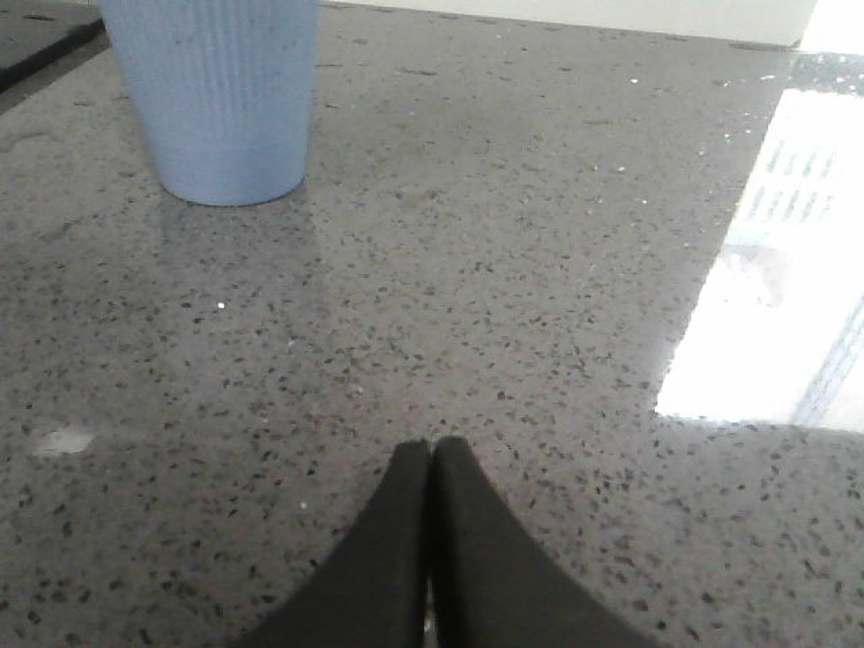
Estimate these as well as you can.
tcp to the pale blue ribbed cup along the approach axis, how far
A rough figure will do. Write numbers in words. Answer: thirteen centimetres
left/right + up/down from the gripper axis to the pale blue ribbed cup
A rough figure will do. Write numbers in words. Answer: left by seven centimetres / up by six centimetres
